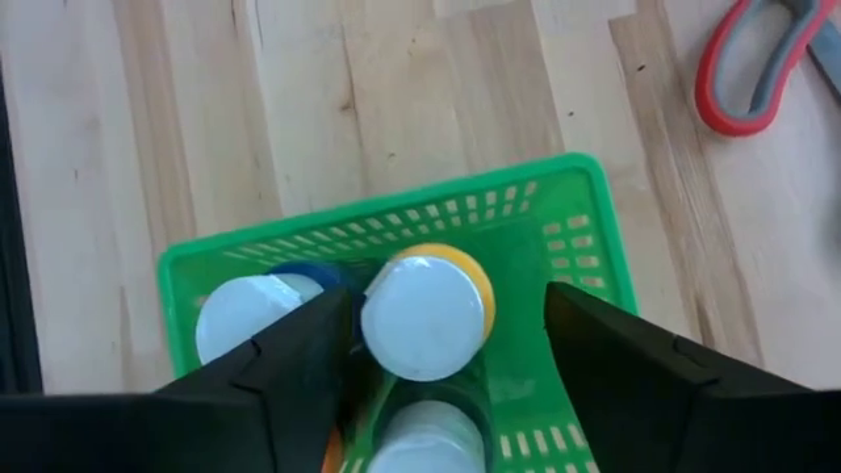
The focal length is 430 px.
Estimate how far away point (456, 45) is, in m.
0.197
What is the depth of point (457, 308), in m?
0.093
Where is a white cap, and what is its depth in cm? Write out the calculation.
Pixel: (422, 309)
Opposite edges: (423, 256), (423, 380)
Size in pixels = 380 - 256 = 124 px
Real size: about 2.7 cm
Depth = focal length * real size / size in pixels = 430 * 2.7 / 124 = 9.4 cm
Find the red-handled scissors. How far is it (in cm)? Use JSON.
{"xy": [812, 32], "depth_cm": 16.9}
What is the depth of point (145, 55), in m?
0.218
